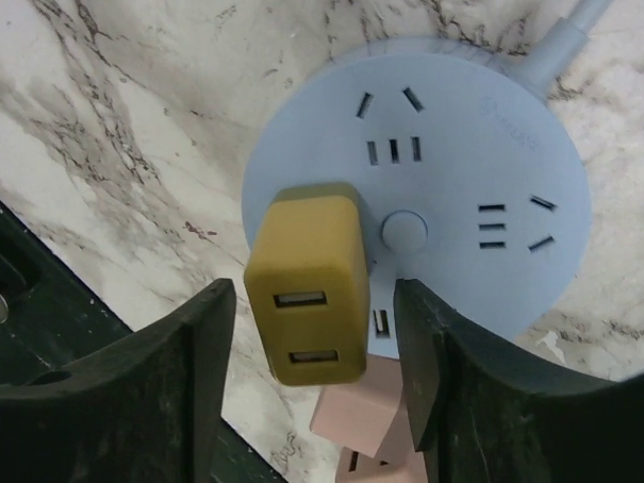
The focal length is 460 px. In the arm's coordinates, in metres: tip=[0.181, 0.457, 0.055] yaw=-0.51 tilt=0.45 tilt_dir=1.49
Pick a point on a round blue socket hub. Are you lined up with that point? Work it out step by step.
Round blue socket hub: at (411, 123)
Going straight down, the gripper lands at: (316, 287)
Offset right in the picture: about 0.026 m
Offset up in the picture: about 0.051 m
Picture right, in the arm's axes = (cos(yaw), sin(yaw)) = (cos(-0.51), sin(-0.51)) = (0.873, -0.488)
Picture up, in the arm's axes = (-sin(yaw), cos(yaw)) = (0.488, 0.873)
Move = offset right * picture right + offset up * picture up = 0.026 * (0.873, -0.488) + 0.051 * (0.488, 0.873) = (0.048, 0.032) m
Goal = tip + move = (0.181, 0.457) + (0.048, 0.032) = (0.229, 0.489) m
Distance to move = sqrt(0.048^2 + 0.032^2) = 0.058 m
Lined up (within 0.02 m)? 0.058 >= 0.02, so no
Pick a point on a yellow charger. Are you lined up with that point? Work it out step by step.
Yellow charger: at (307, 272)
Going straight down, the gripper lands at: (316, 287)
Offset right in the picture: about 0.006 m
Offset up in the picture: about 0.028 m
Picture right, in the arm's axes = (cos(yaw), sin(yaw)) = (cos(-0.51), sin(-0.51)) = (0.873, -0.488)
Picture up, in the arm's axes = (-sin(yaw), cos(yaw)) = (0.488, 0.873)
Move = offset right * picture right + offset up * picture up = 0.006 * (0.873, -0.488) + 0.028 * (0.488, 0.873) = (0.019, 0.022) m
Goal = tip + move = (0.181, 0.457) + (0.019, 0.022) = (0.200, 0.479) m
Distance to move = sqrt(0.019^2 + 0.022^2) = 0.029 m
Lined up (within 0.02 m)? 0.029 >= 0.02, so no
